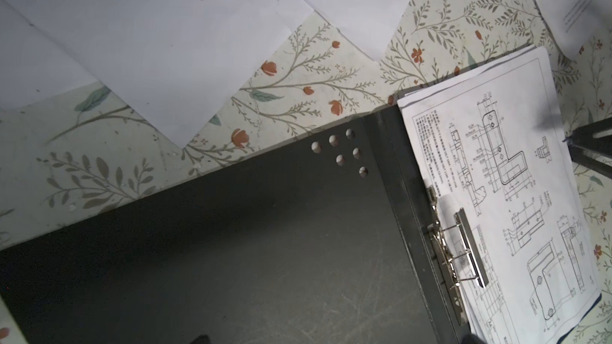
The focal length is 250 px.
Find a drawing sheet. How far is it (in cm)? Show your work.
Pixel: (485, 130)
Edge pixels: (472, 77), (558, 339)
Size in the image = sqrt((558 - 472)**2 + (339 - 77)**2) = 276 px
True size ~ 29.9 cm
Distance from the camera = focal length * true size / size in the image = 250 * 29.9 / 276 = 27.1 cm
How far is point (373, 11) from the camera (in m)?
0.211
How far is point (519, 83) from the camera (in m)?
0.274
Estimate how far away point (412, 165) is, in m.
0.222
